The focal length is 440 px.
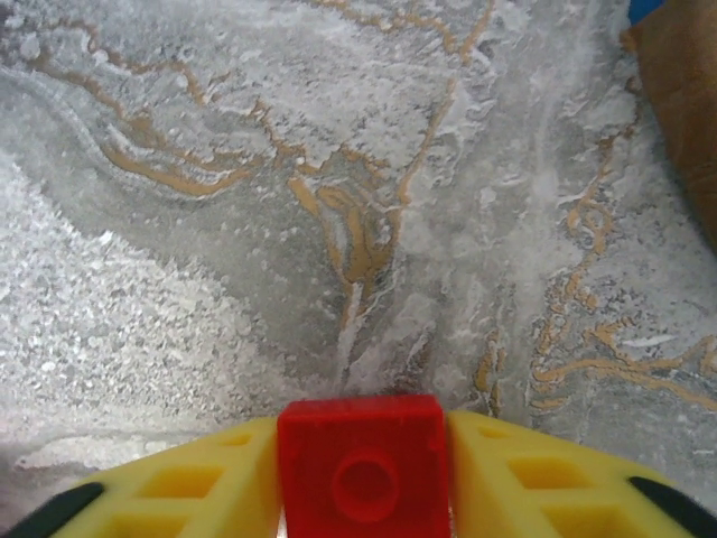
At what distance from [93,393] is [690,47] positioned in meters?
0.14

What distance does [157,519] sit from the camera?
0.188ft

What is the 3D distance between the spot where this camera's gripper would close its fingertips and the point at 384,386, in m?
0.01

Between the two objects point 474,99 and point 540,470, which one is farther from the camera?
point 474,99

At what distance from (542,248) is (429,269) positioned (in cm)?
2.5

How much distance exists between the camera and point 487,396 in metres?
0.10

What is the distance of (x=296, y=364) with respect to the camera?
9.7 cm

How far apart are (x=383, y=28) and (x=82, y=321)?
95 millimetres

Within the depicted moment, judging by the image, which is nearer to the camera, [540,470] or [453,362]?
[540,470]

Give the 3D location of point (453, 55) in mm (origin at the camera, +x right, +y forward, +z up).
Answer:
(20, 95, 47)

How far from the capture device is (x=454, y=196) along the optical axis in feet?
0.31

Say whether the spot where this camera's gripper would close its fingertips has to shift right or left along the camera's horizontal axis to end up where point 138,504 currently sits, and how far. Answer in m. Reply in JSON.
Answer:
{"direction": "left", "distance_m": 0.031}

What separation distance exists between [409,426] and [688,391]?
0.203 ft

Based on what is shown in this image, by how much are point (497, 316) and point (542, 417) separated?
0.078ft

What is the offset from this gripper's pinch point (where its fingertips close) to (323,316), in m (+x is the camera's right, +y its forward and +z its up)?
(-0.009, 0.004, 0.025)

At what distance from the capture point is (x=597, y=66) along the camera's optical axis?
9.3 cm

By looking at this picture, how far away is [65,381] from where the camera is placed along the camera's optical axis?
3.97 inches

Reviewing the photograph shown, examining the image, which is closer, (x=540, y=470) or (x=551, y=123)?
(x=540, y=470)

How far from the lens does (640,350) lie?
93 mm

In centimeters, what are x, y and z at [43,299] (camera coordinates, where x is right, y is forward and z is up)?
(-7.4, 10.1, -0.7)

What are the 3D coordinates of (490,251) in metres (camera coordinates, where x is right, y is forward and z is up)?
(0.028, 0.095, 0.004)

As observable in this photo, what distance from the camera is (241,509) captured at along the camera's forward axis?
6.5cm

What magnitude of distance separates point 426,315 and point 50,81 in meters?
0.10

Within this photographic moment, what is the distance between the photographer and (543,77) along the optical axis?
9.4 centimetres
